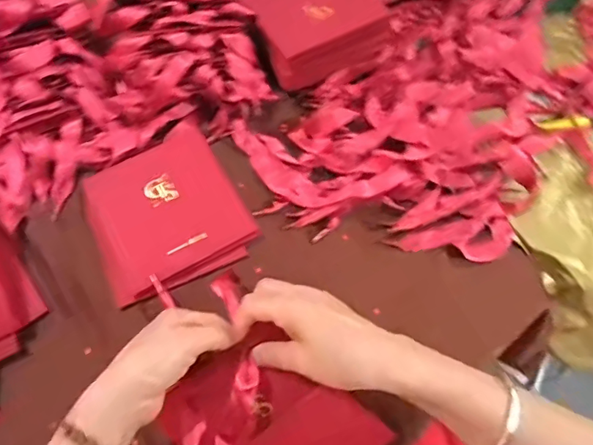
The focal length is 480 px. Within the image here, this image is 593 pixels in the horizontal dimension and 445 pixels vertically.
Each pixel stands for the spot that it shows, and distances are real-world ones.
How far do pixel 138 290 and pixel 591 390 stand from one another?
1.112 metres

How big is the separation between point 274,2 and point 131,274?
39.2 centimetres

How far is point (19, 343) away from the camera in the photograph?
430mm

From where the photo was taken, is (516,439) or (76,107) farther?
(76,107)

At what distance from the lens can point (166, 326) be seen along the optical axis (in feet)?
1.186

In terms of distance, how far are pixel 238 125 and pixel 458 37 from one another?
0.312 meters

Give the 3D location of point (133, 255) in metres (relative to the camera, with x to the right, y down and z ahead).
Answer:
(-0.165, 0.032, 0.466)

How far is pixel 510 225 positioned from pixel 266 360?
0.320m

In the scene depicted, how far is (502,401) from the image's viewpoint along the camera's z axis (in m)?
0.353

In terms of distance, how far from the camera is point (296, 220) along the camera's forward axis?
20.62 inches

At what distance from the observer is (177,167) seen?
19.90 inches

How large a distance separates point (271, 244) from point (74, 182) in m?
0.233

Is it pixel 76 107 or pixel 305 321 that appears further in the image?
pixel 76 107

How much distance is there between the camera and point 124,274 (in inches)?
18.47

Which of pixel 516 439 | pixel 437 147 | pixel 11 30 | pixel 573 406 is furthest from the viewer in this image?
pixel 573 406

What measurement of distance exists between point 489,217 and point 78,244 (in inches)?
17.42

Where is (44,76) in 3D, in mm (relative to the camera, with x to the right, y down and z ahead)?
(-281, -163, 486)

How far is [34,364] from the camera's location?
43.2 centimetres

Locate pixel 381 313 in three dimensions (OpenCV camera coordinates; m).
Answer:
(0.081, 0.088, 0.504)

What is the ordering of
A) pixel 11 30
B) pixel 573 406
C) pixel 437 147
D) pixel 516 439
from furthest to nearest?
pixel 573 406 → pixel 437 147 → pixel 11 30 → pixel 516 439

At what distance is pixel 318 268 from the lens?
0.513m

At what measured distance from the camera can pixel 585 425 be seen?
1.169 feet

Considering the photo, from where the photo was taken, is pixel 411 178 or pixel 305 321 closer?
pixel 305 321
